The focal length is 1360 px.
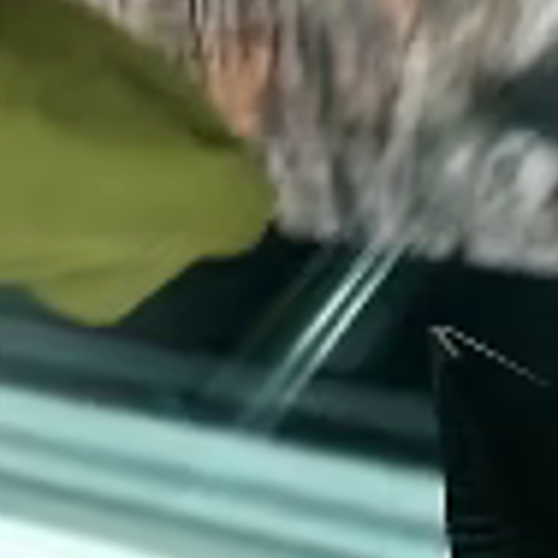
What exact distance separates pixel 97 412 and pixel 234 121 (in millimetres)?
107

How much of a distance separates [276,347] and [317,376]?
1.3cm

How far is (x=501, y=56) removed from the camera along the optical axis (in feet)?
0.96

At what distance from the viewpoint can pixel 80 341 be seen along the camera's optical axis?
381 millimetres

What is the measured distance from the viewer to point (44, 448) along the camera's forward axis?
405mm

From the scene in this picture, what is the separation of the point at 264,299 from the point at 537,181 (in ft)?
0.26

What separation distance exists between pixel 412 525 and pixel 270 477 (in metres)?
0.04

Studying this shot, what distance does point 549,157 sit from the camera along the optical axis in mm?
299

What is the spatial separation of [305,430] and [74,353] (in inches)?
2.80

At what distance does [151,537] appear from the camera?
15.81 inches

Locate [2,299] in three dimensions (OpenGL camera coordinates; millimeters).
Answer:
(-79, -6, -387)

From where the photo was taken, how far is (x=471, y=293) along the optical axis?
1.058 feet

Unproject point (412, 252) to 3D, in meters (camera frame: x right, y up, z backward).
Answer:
(0.031, 0.006, -0.324)

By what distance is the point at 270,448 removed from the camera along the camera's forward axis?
369 mm

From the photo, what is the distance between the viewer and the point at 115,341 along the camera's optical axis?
1.232 ft

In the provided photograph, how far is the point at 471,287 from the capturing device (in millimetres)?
322

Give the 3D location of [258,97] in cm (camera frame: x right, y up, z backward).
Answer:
(-0.5, 4.3, -32.3)
